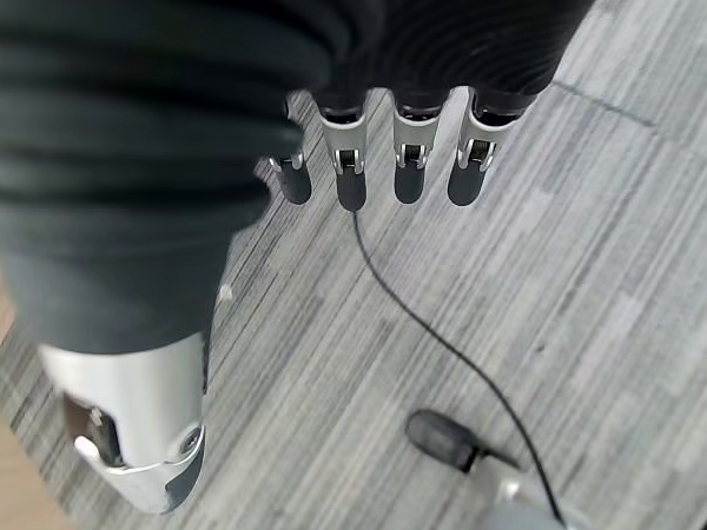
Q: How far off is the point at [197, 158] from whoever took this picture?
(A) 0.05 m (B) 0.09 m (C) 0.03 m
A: (A) 0.05 m
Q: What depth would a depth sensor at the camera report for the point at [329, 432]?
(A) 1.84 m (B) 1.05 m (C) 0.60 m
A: (C) 0.60 m
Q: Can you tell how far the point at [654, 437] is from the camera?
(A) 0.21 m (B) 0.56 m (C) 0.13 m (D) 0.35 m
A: (B) 0.56 m
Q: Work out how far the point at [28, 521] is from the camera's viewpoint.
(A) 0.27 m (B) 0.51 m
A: (B) 0.51 m
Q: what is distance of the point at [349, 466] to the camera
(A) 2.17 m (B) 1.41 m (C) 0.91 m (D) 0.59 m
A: (D) 0.59 m
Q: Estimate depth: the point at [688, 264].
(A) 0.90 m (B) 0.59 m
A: (B) 0.59 m
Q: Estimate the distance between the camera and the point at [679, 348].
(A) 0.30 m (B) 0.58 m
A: (B) 0.58 m
